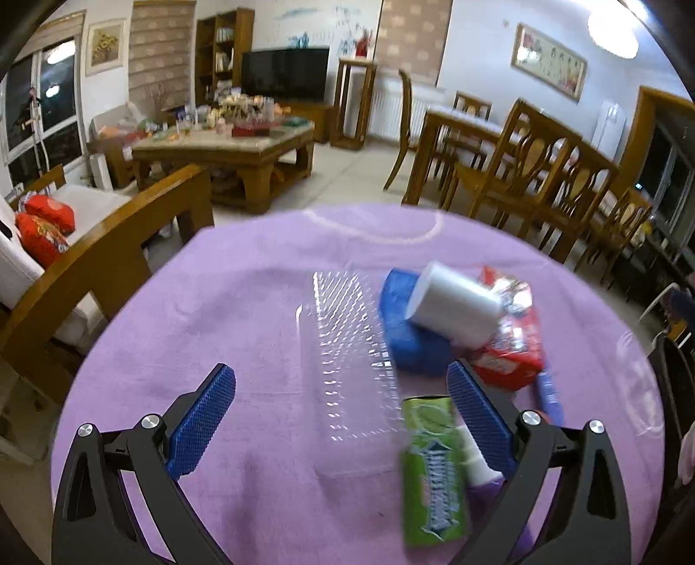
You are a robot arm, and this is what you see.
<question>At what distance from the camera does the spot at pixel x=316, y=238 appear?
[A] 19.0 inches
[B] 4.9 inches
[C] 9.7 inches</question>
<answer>C</answer>
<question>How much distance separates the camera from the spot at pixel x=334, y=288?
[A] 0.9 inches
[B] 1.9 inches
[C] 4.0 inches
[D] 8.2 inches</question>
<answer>D</answer>
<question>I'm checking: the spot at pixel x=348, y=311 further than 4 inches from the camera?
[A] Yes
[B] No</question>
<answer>A</answer>
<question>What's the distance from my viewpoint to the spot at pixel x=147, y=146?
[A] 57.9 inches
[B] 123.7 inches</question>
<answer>A</answer>
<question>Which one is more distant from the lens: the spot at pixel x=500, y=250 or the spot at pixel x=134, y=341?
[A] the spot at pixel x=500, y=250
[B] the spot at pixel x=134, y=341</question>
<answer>A</answer>
